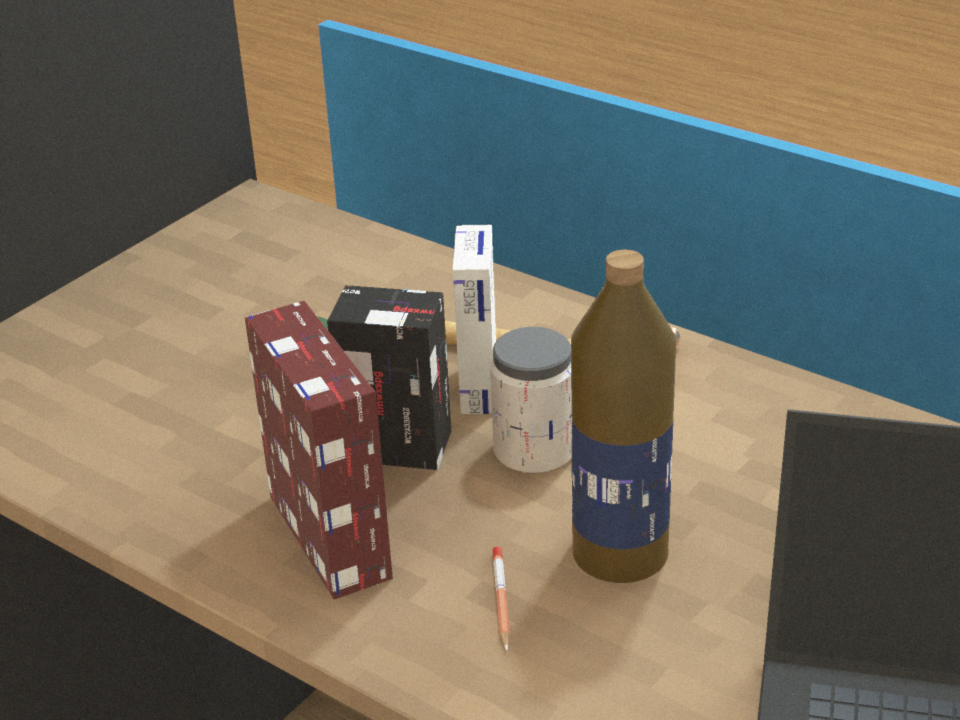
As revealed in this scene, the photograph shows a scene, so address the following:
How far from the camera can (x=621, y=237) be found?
1993 mm

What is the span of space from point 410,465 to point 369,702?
1.001ft

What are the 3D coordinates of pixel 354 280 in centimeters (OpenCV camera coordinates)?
(-14.8, -9.4, 187.0)

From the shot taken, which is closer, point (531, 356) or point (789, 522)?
point (789, 522)

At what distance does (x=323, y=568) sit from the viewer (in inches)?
55.83

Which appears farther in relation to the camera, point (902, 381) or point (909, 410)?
point (902, 381)

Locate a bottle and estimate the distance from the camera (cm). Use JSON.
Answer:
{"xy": [622, 428], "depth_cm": 132.4}

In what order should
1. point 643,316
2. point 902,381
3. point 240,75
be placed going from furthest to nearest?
point 240,75
point 902,381
point 643,316

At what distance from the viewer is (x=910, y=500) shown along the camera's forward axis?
1.28m

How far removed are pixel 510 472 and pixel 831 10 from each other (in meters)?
3.72

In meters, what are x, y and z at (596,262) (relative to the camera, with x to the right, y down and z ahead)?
(0.150, -0.125, 2.040)

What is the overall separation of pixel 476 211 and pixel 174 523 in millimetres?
765

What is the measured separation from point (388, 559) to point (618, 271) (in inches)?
13.75

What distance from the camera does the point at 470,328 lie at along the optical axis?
5.185 ft

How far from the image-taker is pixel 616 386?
1300 millimetres

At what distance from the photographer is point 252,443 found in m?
1.61

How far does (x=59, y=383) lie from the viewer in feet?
5.63

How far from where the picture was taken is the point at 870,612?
1297 millimetres
